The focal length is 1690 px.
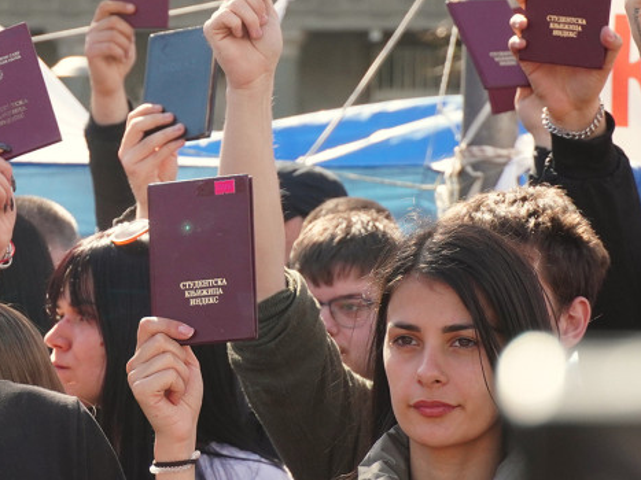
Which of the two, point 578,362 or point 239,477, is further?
point 239,477

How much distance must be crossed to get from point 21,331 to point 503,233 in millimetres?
934

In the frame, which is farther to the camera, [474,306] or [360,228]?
[360,228]

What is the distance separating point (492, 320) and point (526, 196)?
51cm

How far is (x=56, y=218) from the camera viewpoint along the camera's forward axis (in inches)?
194

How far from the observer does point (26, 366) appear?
3.16 m

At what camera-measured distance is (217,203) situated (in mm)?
2575

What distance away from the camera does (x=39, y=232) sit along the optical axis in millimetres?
4599

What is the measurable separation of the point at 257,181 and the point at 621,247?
2.78ft

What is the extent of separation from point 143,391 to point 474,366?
0.51 meters

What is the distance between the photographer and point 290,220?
4.91 meters

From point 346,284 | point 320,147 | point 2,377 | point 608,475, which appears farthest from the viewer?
point 320,147

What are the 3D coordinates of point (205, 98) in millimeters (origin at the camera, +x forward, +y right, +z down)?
(3563, -243, -300)

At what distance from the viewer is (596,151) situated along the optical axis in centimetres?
339

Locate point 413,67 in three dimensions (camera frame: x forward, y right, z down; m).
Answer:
(20.50, 1.11, -2.07)

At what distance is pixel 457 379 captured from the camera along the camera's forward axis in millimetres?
2590

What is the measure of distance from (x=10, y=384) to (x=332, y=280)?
5.17ft

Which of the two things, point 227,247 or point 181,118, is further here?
point 181,118

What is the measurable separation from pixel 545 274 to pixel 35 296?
1.72 metres

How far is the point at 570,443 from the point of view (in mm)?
681

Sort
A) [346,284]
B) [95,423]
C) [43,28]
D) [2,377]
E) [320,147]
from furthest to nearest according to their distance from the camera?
[43,28] > [320,147] > [346,284] > [2,377] > [95,423]

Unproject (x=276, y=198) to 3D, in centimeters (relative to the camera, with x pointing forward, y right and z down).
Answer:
(284, -7, -7)

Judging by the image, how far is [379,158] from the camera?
7599 mm
